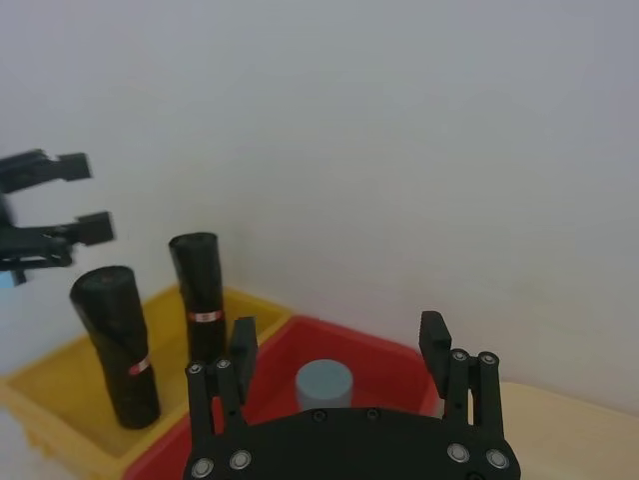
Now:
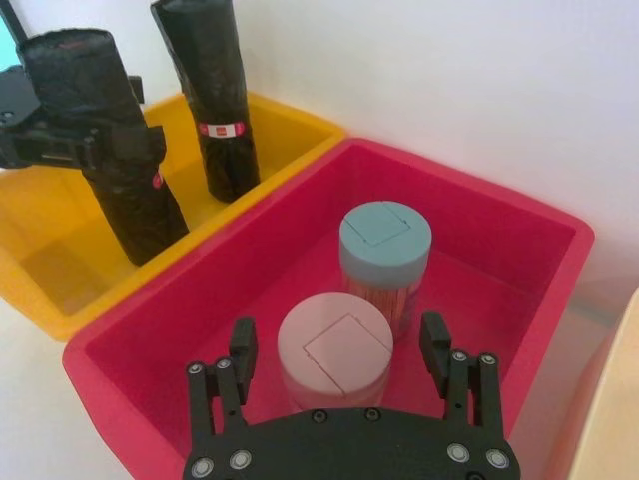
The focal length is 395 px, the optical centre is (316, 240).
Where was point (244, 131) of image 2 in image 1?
[221, 316]
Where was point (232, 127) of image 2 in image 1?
[213, 314]
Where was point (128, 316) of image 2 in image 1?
[160, 453]
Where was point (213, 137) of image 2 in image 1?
[199, 321]
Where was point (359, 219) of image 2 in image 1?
[307, 371]
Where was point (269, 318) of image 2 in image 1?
hidden
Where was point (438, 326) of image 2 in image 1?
on the gripper
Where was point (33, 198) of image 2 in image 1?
[53, 378]
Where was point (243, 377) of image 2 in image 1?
on the gripper
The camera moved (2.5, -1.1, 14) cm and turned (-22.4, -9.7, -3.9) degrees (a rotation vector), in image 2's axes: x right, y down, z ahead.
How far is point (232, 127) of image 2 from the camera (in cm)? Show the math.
In image 1: (213, 314)
Lens distortion: small
Without the rotation = (213, 314) rotated by (22.4, 9.7, 3.9) degrees = (283, 153)
Disparity in x = 283 - 232 = 51 px
Pixels from centre = 283 - 316 = -33 px
Depth = (focal length · move right - pixels from centre · move ahead) / disparity = (395 · 2.5 - (-33) · 14) / 51 = (987.5 - (-462)) / 51 = 1449.5 / 51 = 28.4 cm
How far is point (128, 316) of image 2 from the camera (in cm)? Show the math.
In image 1: (160, 453)
Lens distortion: small
Without the rotation = (160, 453) rotated by (22.4, 9.7, 3.9) degrees = (239, 269)
Disparity in x = 239 - 128 = 111 px
Pixels from centre = 239 - 316 = -77 px
Depth = (focal length · move right - pixels from centre · move ahead) / disparity = (395 · 2.5 - (-77) · 14) / 111 = (987.5 - (-1078)) / 111 = 2065.5 / 111 = 18.6 cm
